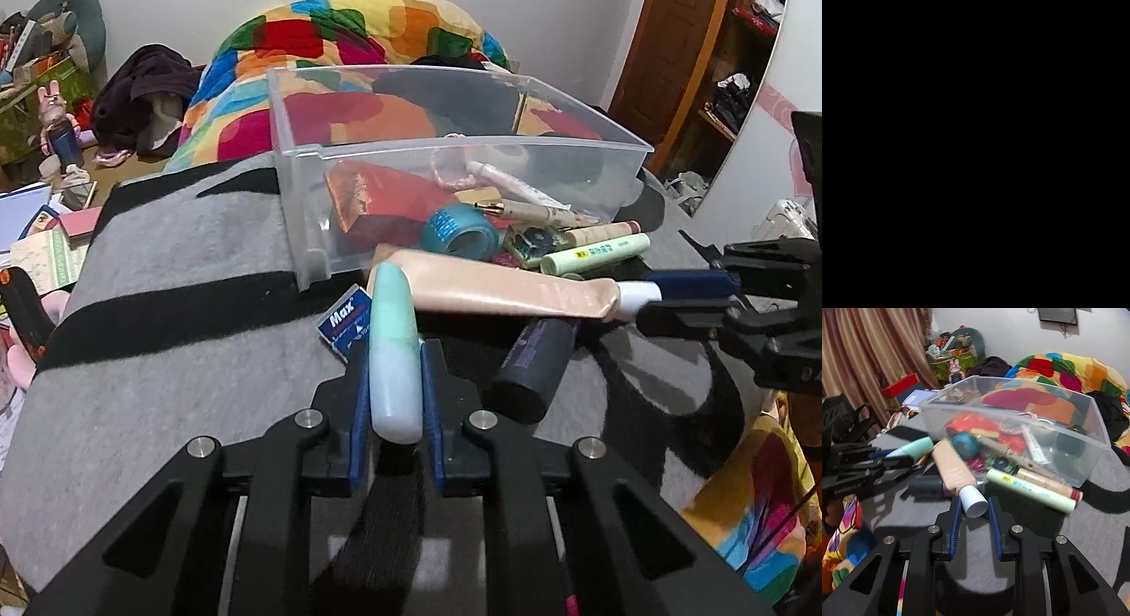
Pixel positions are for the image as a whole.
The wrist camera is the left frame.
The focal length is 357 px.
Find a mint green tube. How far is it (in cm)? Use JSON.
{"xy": [394, 351], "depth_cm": 10.6}
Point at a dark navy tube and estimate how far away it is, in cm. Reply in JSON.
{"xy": [531, 358], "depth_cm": 12.6}
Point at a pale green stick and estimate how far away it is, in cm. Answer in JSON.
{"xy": [595, 252], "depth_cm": 19.9}
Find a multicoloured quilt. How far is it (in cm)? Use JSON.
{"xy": [352, 32], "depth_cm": 73.1}
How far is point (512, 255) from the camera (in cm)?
20.1
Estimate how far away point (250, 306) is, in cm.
16.4
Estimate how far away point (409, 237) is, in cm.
18.6
